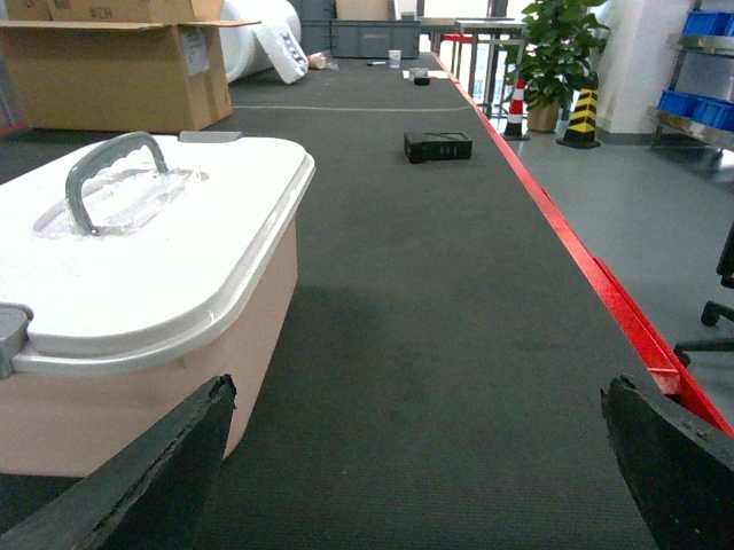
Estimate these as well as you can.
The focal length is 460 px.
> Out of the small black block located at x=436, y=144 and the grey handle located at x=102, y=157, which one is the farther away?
the small black block
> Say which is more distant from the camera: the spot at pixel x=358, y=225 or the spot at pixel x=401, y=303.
the spot at pixel x=358, y=225
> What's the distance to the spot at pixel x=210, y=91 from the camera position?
1.254 metres
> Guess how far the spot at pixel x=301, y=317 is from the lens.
0.495 metres
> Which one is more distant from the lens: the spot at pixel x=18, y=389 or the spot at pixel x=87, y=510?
the spot at pixel x=18, y=389
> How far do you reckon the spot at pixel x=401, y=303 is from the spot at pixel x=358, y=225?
0.226 metres
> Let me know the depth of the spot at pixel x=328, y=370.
0.424 metres
